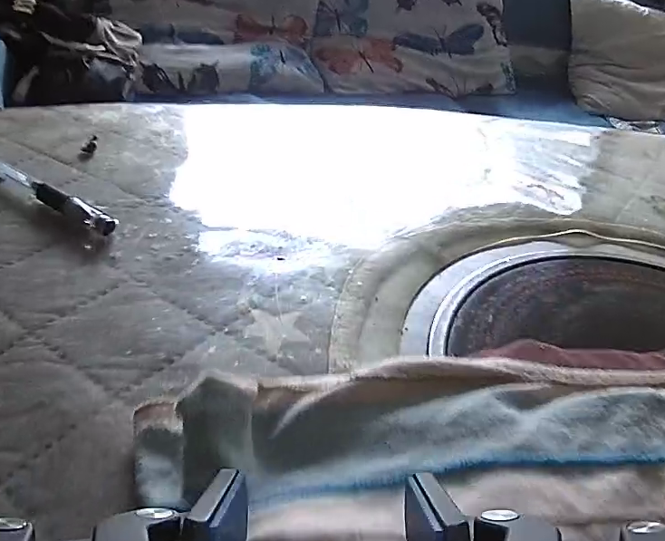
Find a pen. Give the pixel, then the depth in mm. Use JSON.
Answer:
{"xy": [56, 200], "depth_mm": 331}

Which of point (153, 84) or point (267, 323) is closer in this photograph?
point (267, 323)

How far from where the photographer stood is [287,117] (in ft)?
1.621

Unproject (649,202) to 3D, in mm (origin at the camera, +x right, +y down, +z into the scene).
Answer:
(220, -50, 434)

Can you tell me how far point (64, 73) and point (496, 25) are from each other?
3.972 ft

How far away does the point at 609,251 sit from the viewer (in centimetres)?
36.7

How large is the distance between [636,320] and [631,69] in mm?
1953

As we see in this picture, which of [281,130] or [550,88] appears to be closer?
[281,130]

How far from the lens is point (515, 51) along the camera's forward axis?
6.526 ft

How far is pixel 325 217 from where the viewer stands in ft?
1.180

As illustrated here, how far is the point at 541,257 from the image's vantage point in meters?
0.351

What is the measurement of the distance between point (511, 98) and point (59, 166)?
1.691 m

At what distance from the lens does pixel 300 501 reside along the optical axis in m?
0.171

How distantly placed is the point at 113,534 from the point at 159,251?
0.231 metres

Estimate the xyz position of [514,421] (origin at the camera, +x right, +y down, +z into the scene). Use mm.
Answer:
(60, 49, 213)

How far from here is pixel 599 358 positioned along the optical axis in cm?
27.3

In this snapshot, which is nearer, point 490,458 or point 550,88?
point 490,458

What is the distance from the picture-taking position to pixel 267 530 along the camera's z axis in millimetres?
159
